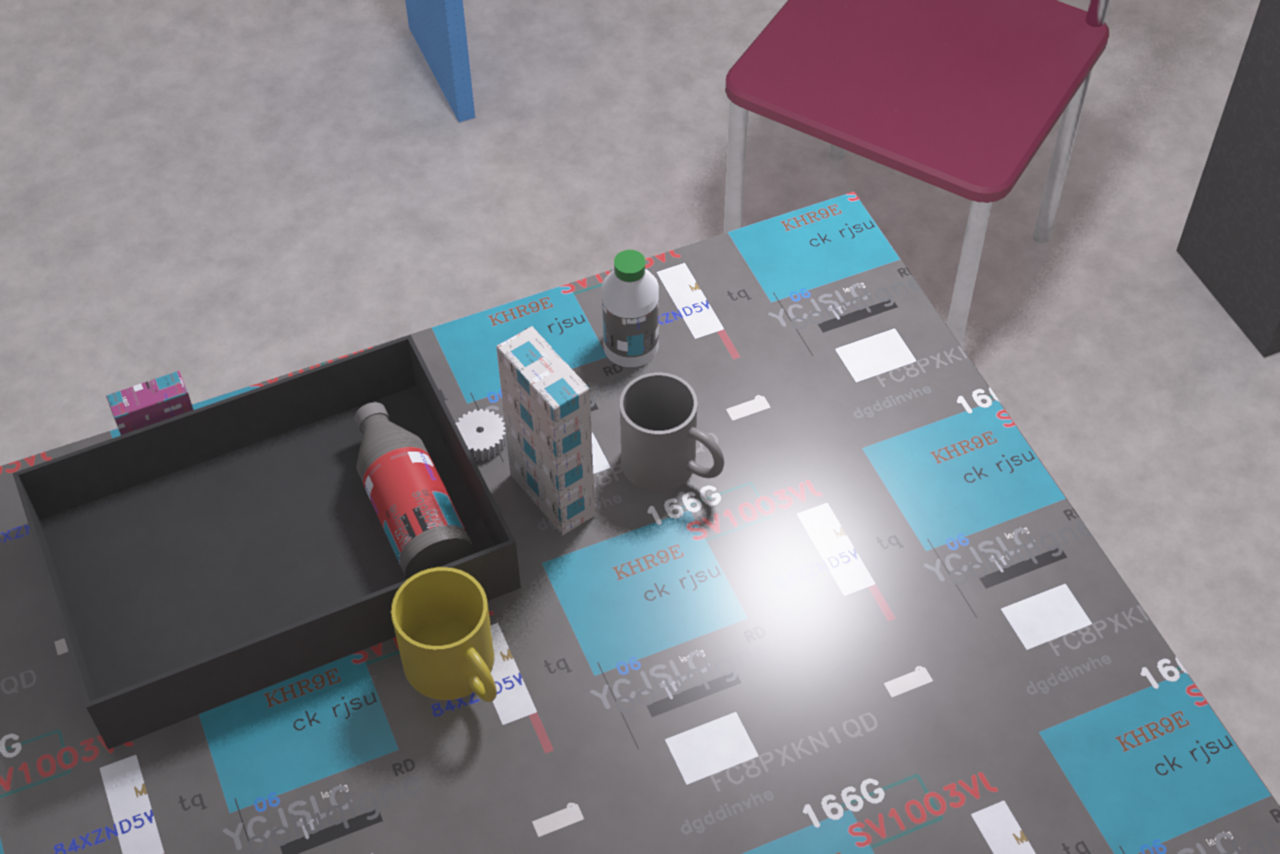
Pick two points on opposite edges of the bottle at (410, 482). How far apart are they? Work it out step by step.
Physical span ≈ 6.3 cm
Edge pixels: (371, 501), (436, 471)
Span in pixels = √((436 − 371)² + (501 − 471)²) = 72 px
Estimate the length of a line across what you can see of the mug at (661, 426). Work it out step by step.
Physical span ≈ 10.9 cm
Edge pixels: (647, 374), (679, 486)
Span in pixels = √((679 − 647)² + (486 − 374)²) = 116 px
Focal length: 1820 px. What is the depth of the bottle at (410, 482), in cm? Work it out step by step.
Distance = focal length × physical span ÷ span in pixels = 1820 × 6.3 ÷ 72 = 159.2 cm
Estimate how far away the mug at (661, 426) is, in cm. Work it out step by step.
Distance = focal length × physical span ÷ span in pixels = 1820 × 10.9 ÷ 116 = 171.0 cm
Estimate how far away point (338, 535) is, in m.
1.669
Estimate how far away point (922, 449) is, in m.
1.728
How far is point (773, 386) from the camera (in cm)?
177.5
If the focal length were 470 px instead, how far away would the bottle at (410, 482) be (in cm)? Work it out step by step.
Distance = focal length × physical span ÷ span in pixels = 470 × 6.3 ÷ 72 = 41.1 cm
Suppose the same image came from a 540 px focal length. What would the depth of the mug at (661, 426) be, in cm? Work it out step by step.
Distance = focal length × physical span ÷ span in pixels = 540 × 10.9 ÷ 116 = 50.7 cm
